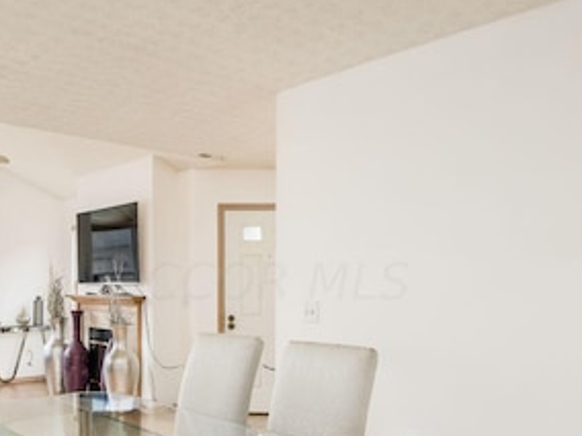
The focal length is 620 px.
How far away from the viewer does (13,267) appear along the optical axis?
7762 millimetres

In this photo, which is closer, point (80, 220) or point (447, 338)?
point (447, 338)

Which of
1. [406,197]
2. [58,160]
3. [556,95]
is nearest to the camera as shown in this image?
[556,95]

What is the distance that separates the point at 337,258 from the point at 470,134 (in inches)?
36.4

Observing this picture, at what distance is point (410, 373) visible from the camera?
112 inches

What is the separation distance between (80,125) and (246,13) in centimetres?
208

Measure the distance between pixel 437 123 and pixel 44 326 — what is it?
647 cm

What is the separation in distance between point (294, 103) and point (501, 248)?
4.90 ft

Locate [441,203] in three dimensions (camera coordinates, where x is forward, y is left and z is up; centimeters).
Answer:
(281, -67, 5)

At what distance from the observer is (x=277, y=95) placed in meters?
3.66

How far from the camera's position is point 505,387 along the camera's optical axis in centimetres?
252

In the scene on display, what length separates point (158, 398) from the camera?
19.2 ft

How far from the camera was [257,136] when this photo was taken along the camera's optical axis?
4.64m

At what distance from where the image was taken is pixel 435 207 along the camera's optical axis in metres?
2.84

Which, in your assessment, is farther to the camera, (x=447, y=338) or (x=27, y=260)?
(x=27, y=260)

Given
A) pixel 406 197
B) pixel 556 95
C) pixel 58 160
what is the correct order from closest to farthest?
pixel 556 95 → pixel 406 197 → pixel 58 160

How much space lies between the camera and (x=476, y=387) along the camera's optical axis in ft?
8.54

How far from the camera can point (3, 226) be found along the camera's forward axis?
7729 mm

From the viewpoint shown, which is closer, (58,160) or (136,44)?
(136,44)

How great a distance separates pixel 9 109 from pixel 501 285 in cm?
301

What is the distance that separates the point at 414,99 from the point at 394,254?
72 centimetres

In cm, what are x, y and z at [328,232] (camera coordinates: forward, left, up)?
(330, -20, -8)

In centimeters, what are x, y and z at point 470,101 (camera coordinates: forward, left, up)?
(276, -77, 49)
